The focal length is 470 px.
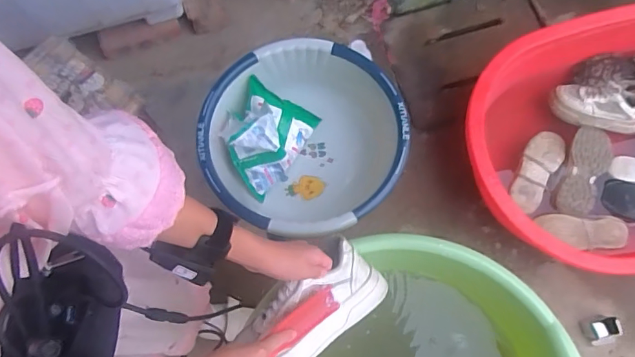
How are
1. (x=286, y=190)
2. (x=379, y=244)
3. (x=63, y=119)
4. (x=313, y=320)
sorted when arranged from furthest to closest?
(x=286, y=190) > (x=379, y=244) > (x=313, y=320) > (x=63, y=119)

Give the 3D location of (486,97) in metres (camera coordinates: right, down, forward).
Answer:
(0.426, -0.202, 1.199)

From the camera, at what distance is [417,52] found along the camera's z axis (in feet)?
4.96

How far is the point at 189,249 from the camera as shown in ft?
1.59

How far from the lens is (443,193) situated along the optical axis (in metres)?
1.39

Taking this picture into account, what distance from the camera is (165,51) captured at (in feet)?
4.93

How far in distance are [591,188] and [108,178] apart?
1.25m

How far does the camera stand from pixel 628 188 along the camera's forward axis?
4.064 feet

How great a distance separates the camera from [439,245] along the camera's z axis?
0.67m

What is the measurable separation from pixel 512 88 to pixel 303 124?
65.0cm

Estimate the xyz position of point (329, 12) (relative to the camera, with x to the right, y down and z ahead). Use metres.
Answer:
(0.037, -0.524, 1.522)

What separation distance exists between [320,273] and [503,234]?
0.91 metres

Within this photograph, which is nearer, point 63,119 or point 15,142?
point 15,142

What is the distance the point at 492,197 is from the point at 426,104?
0.47 meters

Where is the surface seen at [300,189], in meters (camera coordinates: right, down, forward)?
(-0.032, 0.022, 0.907)

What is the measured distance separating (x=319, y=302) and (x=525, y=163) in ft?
2.96

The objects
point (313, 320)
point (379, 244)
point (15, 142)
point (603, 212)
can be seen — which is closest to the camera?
point (15, 142)

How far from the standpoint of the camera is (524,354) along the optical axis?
673 millimetres

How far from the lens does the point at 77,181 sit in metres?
0.33

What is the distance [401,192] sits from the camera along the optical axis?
1433mm

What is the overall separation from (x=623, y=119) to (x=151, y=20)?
137.3 centimetres

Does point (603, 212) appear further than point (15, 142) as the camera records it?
Yes
